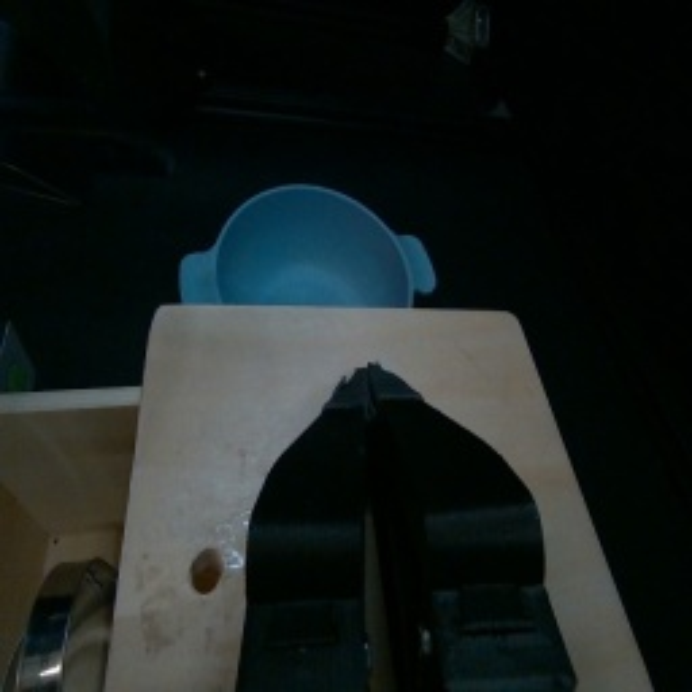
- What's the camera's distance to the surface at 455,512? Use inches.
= 2.9
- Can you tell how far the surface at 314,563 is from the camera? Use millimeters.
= 70
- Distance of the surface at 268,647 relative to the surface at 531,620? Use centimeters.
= 4.2
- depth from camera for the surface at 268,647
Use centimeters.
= 6.6
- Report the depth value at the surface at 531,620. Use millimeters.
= 68
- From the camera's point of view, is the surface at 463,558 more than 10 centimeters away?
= Nope
